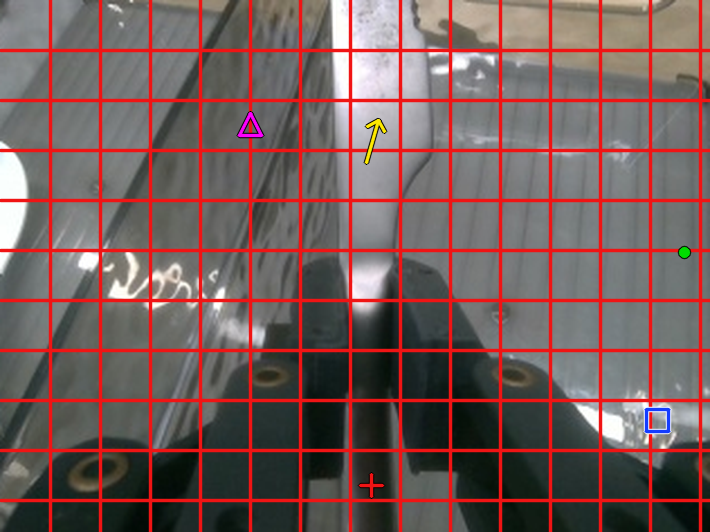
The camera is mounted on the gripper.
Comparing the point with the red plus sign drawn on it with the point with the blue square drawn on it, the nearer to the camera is the point with the red plus sign drawn on it.
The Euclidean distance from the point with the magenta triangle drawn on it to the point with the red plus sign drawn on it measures 0.152 m.
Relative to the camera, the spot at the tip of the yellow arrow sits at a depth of 0.099 m.
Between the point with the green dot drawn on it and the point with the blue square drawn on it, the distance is 0.067 m.
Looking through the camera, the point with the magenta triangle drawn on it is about 0.194 m away.
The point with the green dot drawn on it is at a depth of 0.198 m.
